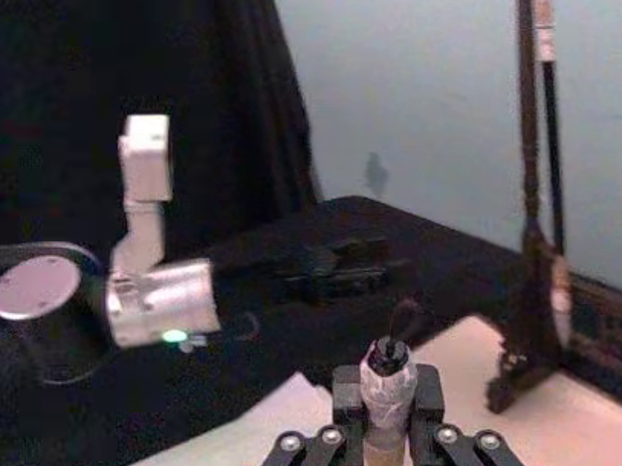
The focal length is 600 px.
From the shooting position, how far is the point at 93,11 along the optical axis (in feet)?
2.989

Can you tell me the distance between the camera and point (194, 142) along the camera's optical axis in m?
1.031

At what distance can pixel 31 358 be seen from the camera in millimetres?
455

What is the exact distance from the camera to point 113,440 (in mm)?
554

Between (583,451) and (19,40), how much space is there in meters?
0.871

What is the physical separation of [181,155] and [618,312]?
2.555ft

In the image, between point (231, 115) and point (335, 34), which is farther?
point (231, 115)

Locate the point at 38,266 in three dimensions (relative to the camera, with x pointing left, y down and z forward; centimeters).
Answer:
(19.8, 2.4, 45.6)

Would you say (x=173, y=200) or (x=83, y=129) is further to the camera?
(x=173, y=200)

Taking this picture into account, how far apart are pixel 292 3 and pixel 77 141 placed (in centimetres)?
40.3

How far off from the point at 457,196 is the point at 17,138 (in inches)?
25.07

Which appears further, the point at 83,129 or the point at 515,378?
the point at 83,129

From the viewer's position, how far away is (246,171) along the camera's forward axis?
3.574 ft

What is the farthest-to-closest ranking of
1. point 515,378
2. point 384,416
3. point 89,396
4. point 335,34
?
1. point 335,34
2. point 89,396
3. point 515,378
4. point 384,416

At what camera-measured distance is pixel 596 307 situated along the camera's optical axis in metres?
0.417

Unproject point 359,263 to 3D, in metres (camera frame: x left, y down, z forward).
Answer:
(-0.042, 0.025, 0.509)

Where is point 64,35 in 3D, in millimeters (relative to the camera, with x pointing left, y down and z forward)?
(364, -293, 900)

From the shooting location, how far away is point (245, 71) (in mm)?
1038

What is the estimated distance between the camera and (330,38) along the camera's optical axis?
90.8cm

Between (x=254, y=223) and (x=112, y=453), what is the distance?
619 mm

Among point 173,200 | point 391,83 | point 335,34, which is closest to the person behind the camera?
point 391,83

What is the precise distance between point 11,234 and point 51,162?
120mm

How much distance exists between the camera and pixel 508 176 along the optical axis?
68.6cm
